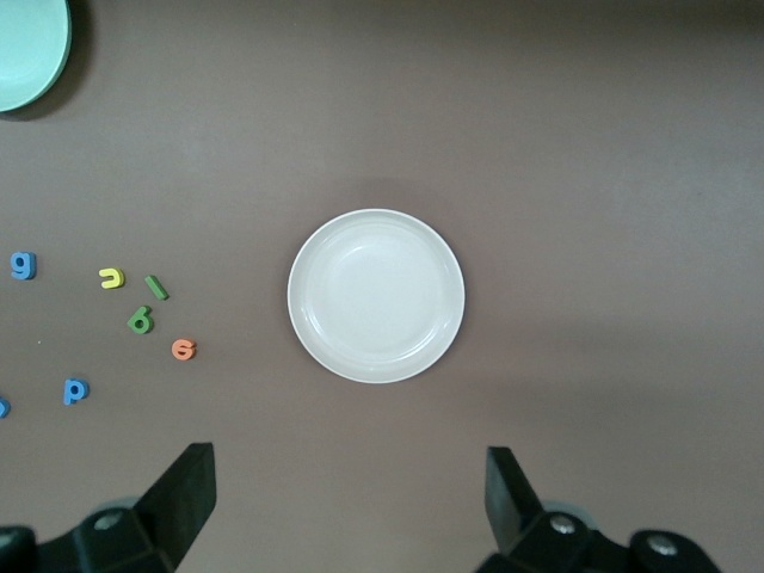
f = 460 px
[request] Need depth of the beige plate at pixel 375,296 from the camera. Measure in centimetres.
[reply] Around 53.7 cm.
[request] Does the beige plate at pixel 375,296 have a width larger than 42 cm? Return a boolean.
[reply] False
